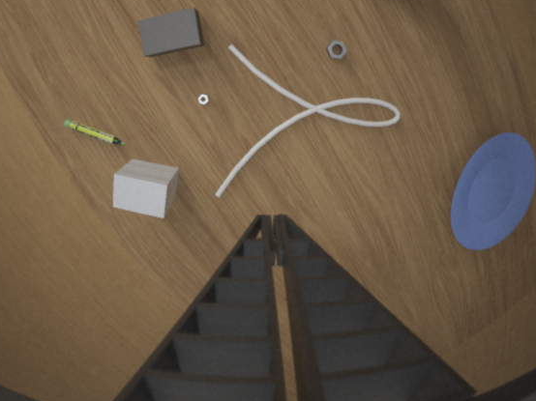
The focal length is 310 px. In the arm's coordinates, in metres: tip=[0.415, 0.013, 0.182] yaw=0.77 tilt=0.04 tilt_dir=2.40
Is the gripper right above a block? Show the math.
Block: at (145, 187)
Spot straight below the gripper: (257, 122)
Error right in the image ≈ -0.116 m
Error up in the image ≈ -0.058 m
Image right, in the arm's axes = (cos(yaw), sin(yaw)) = (cos(0.77), sin(0.77)) = (0.718, 0.696)
Image up, in the arm's axes = (-sin(yaw), cos(yaw)) = (-0.696, 0.718)
Move = error right * image right + error up * image up = -0.116 * (0.718, 0.696) + (-0.058) * (-0.696, 0.718) = (-0.043, -0.122) m
Target = tip + move = (0.415, 0.013) + (-0.043, -0.122) = (0.372, -0.109) m
Length of the move = sqrt((-0.043)^2 + (-0.122)^2) = 0.129 m
Lined up (within 0.02 m)? 0.129 >= 0.02, so no
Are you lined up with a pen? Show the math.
Pen: at (92, 131)
Spot straight below the gripper: (257, 122)
Error right in the image ≈ -0.198 m
Error up in the image ≈ -0.007 m
Image right, in the arm's axes = (cos(yaw), sin(yaw)) = (cos(0.77), sin(0.77)) = (0.718, 0.696)
Image up, in the arm's axes = (-sin(yaw), cos(yaw)) = (-0.696, 0.718)
Move = error right * image right + error up * image up = -0.198 * (0.718, 0.696) + (-0.007) * (-0.696, 0.718) = (-0.137, -0.143) m
Target = tip + move = (0.415, 0.013) + (-0.137, -0.143) = (0.278, -0.130) m
Length of the move = sqrt((-0.137)^2 + (-0.143)^2) = 0.198 m
Lined up (within 0.02 m)? 0.198 >= 0.02, so no
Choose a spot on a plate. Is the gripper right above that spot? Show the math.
Plate: at (493, 191)
Spot straight below the gripper: (257, 122)
Error right in the image ≈ 0.366 m
Error up in the image ≈ -0.088 m
Image right, in the arm's axes = (cos(yaw), sin(yaw)) = (cos(0.77), sin(0.77)) = (0.718, 0.696)
Image up, in the arm's axes = (-sin(yaw), cos(yaw)) = (-0.696, 0.718)
Move = error right * image right + error up * image up = 0.366 * (0.718, 0.696) + (-0.088) * (-0.696, 0.718) = (0.324, 0.192) m
Target = tip + move = (0.415, 0.013) + (0.324, 0.192) = (0.739, 0.205) m
Length of the move = sqrt(0.324^2 + 0.192^2) = 0.377 m
Lined up (within 0.02 m)? 0.377 >= 0.02, so no
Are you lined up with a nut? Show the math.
Nut: at (340, 45)
Spot straight below the gripper: (257, 122)
Error right in the image ≈ 0.091 m
Error up in the image ≈ 0.091 m
Image right, in the arm's axes = (cos(yaw), sin(yaw)) = (cos(0.77), sin(0.77)) = (0.718, 0.696)
Image up, in the arm's axes = (-sin(yaw), cos(yaw)) = (-0.696, 0.718)
Move = error right * image right + error up * image up = 0.091 * (0.718, 0.696) + 0.091 * (-0.696, 0.718) = (0.002, 0.129) m
Target = tip + move = (0.415, 0.013) + (0.002, 0.129) = (0.417, 0.142) m
Length of the move = sqrt(0.002^2 + 0.129^2) = 0.129 m
Lined up (within 0.02 m)? 0.129 >= 0.02, so no
